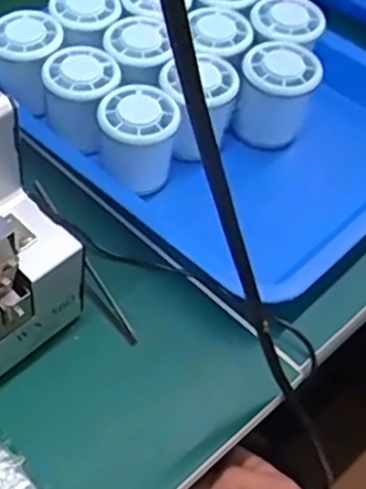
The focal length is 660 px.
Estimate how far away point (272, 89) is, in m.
0.488
